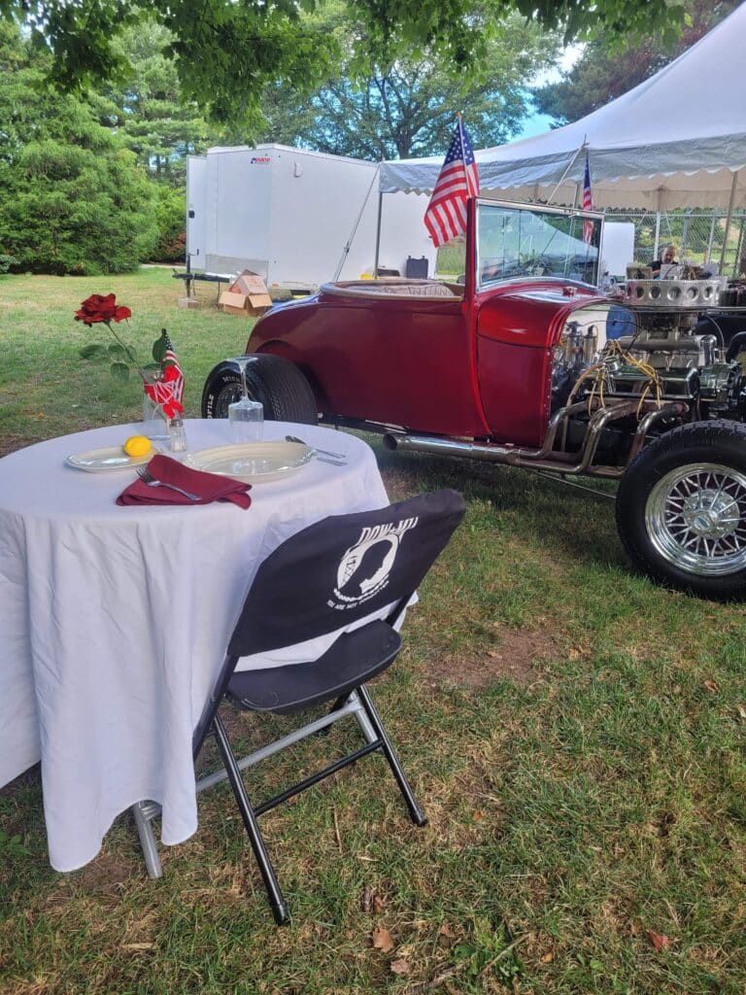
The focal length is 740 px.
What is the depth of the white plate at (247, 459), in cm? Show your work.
Edges: (184, 464), (313, 451)
True size ≈ 38.5 cm
Size in the image = √((313 − 184)² + (464 − 451)²) = 130 px
Depth = focal length × true size / size in the image = 740 × 38.5 / 130 = 219.2 cm
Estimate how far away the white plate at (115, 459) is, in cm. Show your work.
Edges: (64, 462), (155, 452)
True size ≈ 26.4 cm
Size in the image = √((155 − 64)² + (462 − 452)²) = 92 px
Depth = focal length × true size / size in the image = 740 × 26.4 / 92 = 212.3 cm
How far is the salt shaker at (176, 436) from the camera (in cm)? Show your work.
Edges: (176, 416), (179, 453)
True size ≈ 11.5 cm
Size in the image = √((179 − 176)² + (453 − 416)²) = 37 px
Depth = focal length × true size / size in the image = 740 × 11.5 / 37 = 230.0 cm
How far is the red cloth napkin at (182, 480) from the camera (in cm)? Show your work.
Edges: (116, 498), (251, 500)
True size ≈ 33.7 cm
Size in the image = √((251 − 116)² + (500 − 498)²) = 135 px
Depth = focal length × true size / size in the image = 740 × 33.7 / 135 = 184.7 cm
